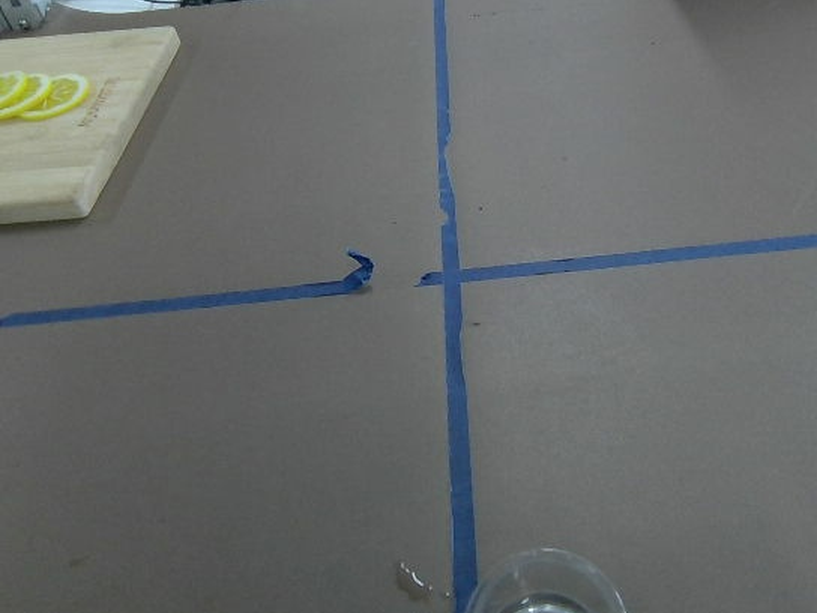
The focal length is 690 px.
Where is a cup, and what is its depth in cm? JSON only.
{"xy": [545, 598], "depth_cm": 27.4}
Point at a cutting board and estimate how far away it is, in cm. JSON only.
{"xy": [57, 160], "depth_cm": 47.6}
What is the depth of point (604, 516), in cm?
29.6
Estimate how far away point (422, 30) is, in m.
0.61
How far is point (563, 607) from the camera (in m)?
0.27
